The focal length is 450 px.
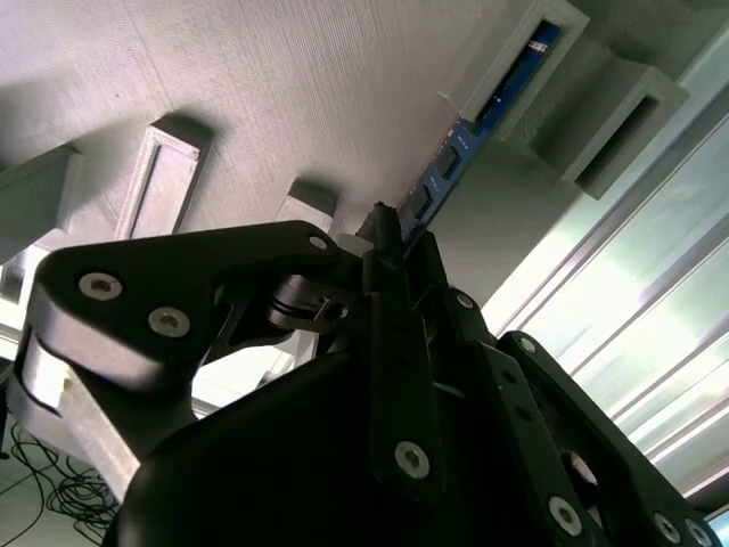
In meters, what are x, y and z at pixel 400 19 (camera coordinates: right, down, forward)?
(0.011, -0.073, 0.131)

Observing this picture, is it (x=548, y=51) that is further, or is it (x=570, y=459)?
(x=548, y=51)

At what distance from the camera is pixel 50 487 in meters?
1.503

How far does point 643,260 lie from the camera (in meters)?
0.178

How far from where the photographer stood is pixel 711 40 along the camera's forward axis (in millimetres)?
136

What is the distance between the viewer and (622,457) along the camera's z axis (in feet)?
0.290

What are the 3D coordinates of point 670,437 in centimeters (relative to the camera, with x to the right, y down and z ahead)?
(16.0, 8.7, 23.2)

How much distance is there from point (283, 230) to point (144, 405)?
57mm

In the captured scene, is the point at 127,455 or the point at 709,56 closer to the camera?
the point at 127,455

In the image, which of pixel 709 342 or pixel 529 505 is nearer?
pixel 529 505

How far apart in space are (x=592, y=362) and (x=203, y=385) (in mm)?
185

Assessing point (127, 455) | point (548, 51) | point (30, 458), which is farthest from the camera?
point (30, 458)

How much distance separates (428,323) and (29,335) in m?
0.088

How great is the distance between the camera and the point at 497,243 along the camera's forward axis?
6.66 inches

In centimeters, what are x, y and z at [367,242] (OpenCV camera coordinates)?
(0.1, -0.8, 13.8)

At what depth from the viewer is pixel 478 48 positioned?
13.0 cm

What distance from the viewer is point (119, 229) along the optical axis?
15.4 cm

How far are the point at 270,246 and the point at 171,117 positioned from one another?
72 mm

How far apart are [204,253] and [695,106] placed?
0.160 metres

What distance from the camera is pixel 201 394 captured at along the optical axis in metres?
0.224

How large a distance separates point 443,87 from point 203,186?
0.088 m

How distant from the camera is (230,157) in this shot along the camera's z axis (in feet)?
0.502

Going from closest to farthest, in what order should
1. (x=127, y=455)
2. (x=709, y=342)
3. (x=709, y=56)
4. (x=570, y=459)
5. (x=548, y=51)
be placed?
(x=127, y=455) → (x=570, y=459) → (x=548, y=51) → (x=709, y=56) → (x=709, y=342)
